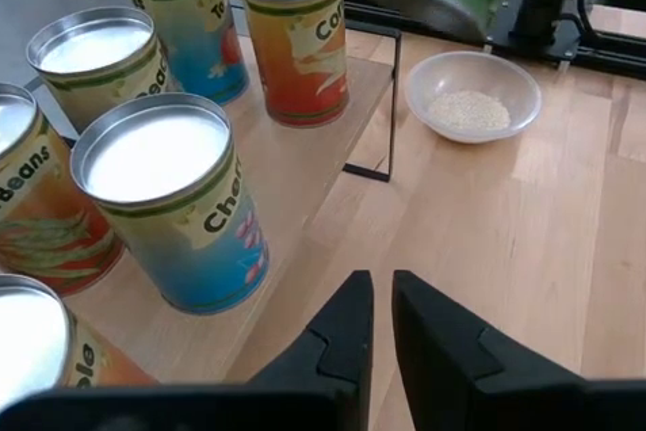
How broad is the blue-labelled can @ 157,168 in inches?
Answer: 2.4
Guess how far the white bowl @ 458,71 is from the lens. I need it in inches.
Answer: 22.1
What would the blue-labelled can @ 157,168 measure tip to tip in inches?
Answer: 4.5
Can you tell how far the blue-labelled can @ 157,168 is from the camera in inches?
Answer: 7.1
